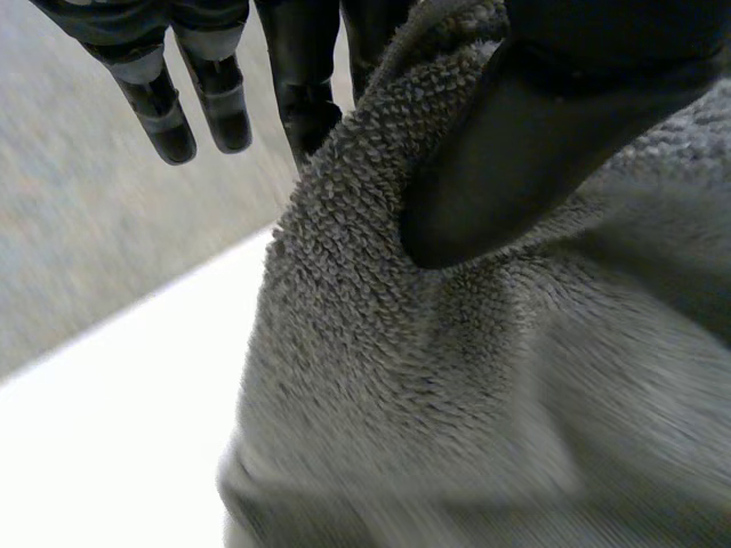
Euclidean distance the spot at (x=31, y=419) to the spot at (x=9, y=287) (centimeters)	18.4
the spot at (x=226, y=218) distance to camera (centimeters)	64.6
spatial distance the spot at (x=184, y=90) to the spot at (x=110, y=114) (centimeters)	9.5
